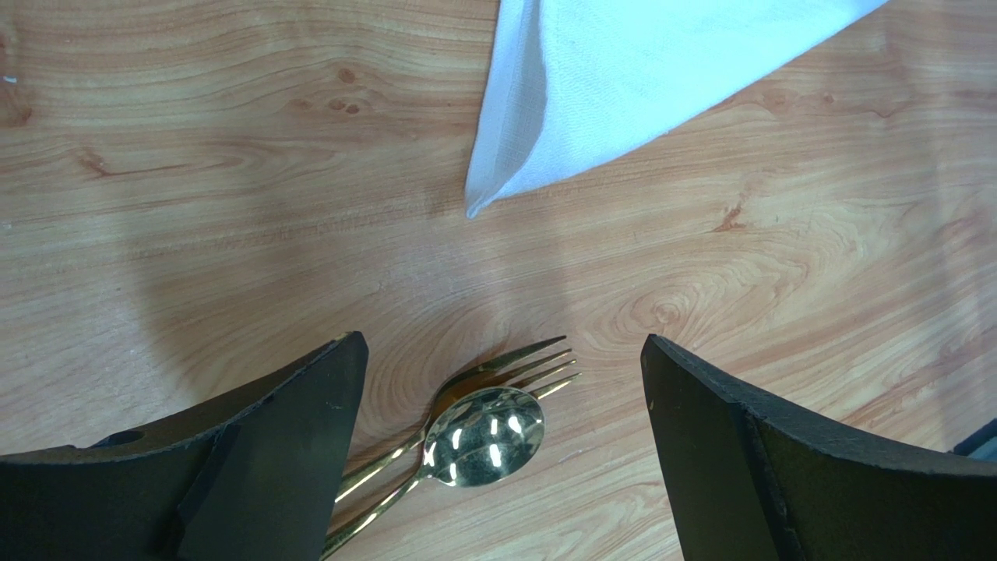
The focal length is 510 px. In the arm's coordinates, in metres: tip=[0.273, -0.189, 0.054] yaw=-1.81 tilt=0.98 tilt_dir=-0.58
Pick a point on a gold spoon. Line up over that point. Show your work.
Gold spoon: at (486, 435)
Where the gripper would land: (448, 338)
Offset right in the picture ≈ 0.010 m
Offset up in the picture ≈ -0.035 m
Picture right, in the arm's axes = (cos(yaw), sin(yaw)) = (cos(-1.81), sin(-1.81)) = (-0.237, -0.972)
Picture up, in the arm's axes = (-sin(yaw), cos(yaw)) = (0.972, -0.237)
Move = offset right * picture right + offset up * picture up = 0.010 * (-0.237, -0.972) + (-0.035) * (0.972, -0.237) = (-0.036, -0.001) m
Goal = tip + move = (0.273, -0.189) + (-0.036, -0.001) = (0.237, -0.190) m
Distance to move = sqrt((-0.036)^2 + (-0.001)^2) = 0.036 m
Lined up before the move (within 0.02 m)? 0.036 >= 0.02, so no
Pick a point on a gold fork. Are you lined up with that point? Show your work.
Gold fork: at (526, 362)
Where the gripper would land: (448, 338)
Offset right in the picture ≈ 0.034 m
Offset up in the picture ≈ -0.011 m
Picture right, in the arm's axes = (cos(yaw), sin(yaw)) = (cos(-1.81), sin(-1.81)) = (-0.237, -0.972)
Picture up, in the arm's axes = (-sin(yaw), cos(yaw)) = (0.972, -0.237)
Move = offset right * picture right + offset up * picture up = 0.034 * (-0.237, -0.972) + (-0.011) * (0.972, -0.237) = (-0.019, -0.030) m
Goal = tip + move = (0.273, -0.189) + (-0.019, -0.030) = (0.254, -0.219) m
Distance to move = sqrt((-0.019)^2 + (-0.030)^2) = 0.036 m
Lined up (within 0.02 m)? 0.036 >= 0.02, so no
